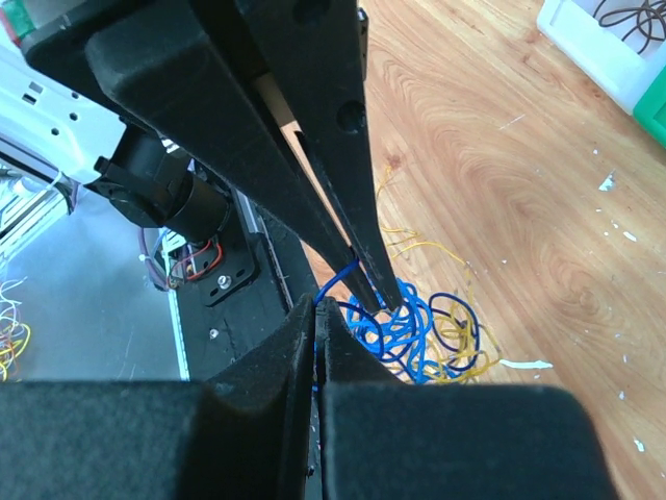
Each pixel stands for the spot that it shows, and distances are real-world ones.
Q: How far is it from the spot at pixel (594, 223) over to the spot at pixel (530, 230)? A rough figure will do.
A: Estimated: 4 centimetres.
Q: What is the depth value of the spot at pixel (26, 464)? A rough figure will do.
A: The depth is 3 centimetres.
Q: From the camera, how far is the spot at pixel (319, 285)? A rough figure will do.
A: Around 40 centimetres.
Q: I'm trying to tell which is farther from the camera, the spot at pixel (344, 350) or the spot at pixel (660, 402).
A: The spot at pixel (660, 402) is further away.
